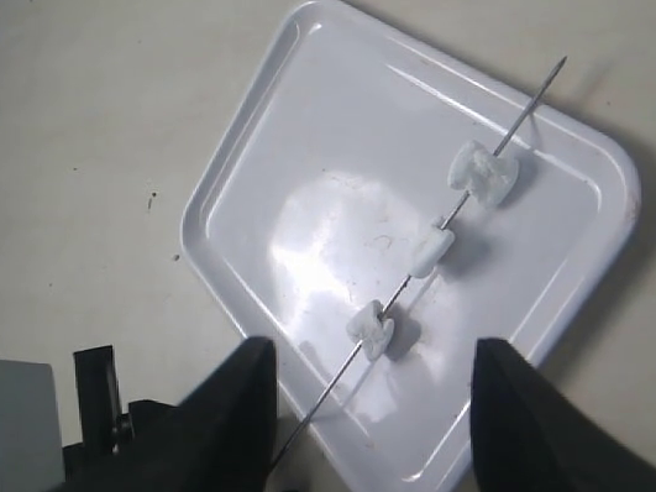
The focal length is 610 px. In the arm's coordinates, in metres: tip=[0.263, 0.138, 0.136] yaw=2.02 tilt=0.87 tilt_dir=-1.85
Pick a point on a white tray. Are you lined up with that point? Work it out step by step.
White tray: at (324, 177)
Spot straight below the gripper: (630, 360)
Error right in the picture ≈ -0.165 m
Error up in the picture ≈ 0.095 m
Picture right, in the arm's axes = (cos(yaw), sin(yaw)) = (cos(2.02), sin(2.02)) = (-0.434, 0.901)
Picture up, in the arm's axes = (-sin(yaw), cos(yaw)) = (-0.901, -0.434)
Move = error right × picture right + error up × picture up = -0.165 × (-0.434, 0.901) + 0.095 × (-0.901, -0.434) = (-0.014, -0.190) m
New position = tip + move = (0.263, 0.138) + (-0.014, -0.190) = (0.249, -0.052) m
Length of the move = √((-0.014)² + (-0.190)²) = 0.191 m
Lined up (within 0.02 m)? 0.191 ≥ 0.02, so no
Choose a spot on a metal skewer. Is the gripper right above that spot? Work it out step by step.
Metal skewer: at (533, 103)
Spot straight below the gripper: (630, 360)
Error right in the picture ≈ -0.033 m
Error up in the picture ≈ 0.108 m
Picture right, in the arm's axes = (cos(yaw), sin(yaw)) = (cos(2.02), sin(2.02)) = (-0.434, 0.901)
Picture up, in the arm's axes = (-sin(yaw), cos(yaw)) = (-0.901, -0.434)
Move = error right × picture right + error up × picture up = -0.033 × (-0.434, 0.901) + 0.108 × (-0.901, -0.434) = (-0.083, -0.077) m
New position = tip + move = (0.263, 0.138) + (-0.083, -0.077) = (0.180, 0.061) m
Length of the move = √((-0.083)² + (-0.077)²) = 0.113 m
Lined up (within 0.02 m)? 0.113 ≥ 0.02, so no
